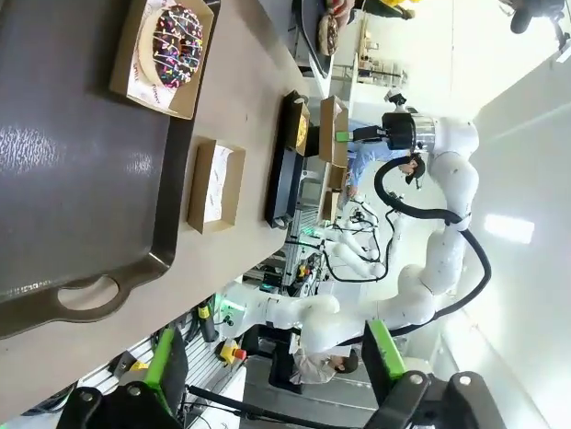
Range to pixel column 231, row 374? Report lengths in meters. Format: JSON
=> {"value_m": 1.234}
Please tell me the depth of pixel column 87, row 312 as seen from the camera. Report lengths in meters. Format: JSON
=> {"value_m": 0.262}
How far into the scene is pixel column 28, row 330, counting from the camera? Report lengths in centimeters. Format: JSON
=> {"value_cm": 19.7}
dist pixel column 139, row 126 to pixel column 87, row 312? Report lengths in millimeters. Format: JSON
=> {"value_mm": 202}
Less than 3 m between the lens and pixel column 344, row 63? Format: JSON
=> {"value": false}
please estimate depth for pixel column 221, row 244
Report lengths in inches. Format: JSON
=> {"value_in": 25.0}
